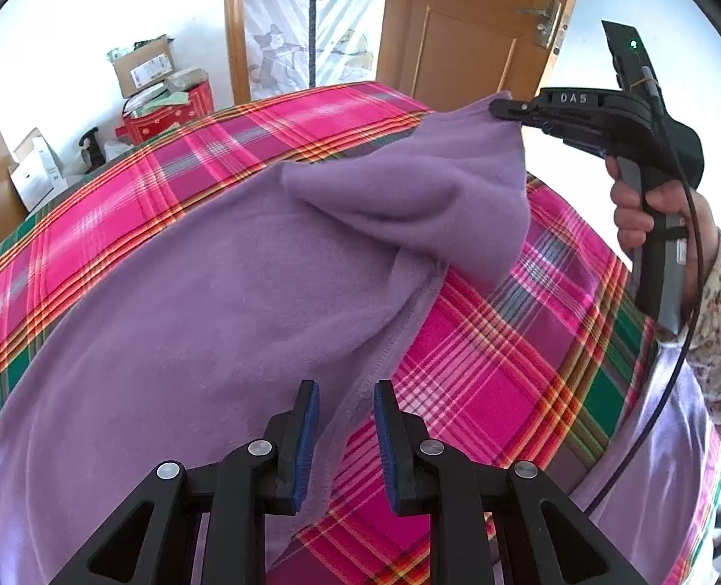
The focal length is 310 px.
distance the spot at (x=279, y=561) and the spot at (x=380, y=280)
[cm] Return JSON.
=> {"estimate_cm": 15.5}
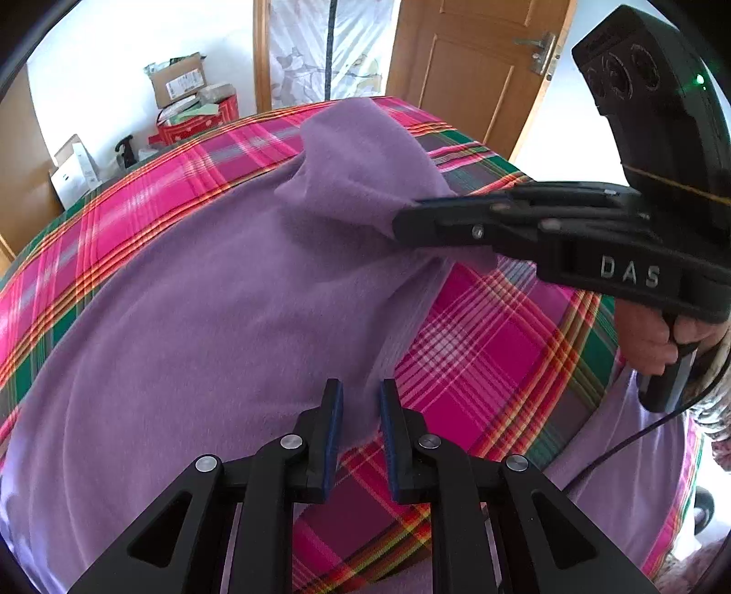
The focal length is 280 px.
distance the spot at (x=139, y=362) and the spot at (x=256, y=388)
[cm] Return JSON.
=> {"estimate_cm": 7.8}
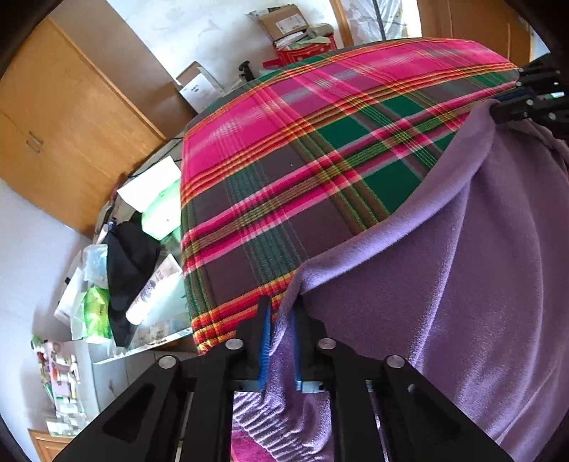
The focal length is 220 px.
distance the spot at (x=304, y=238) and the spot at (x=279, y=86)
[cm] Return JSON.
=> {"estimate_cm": 24.1}
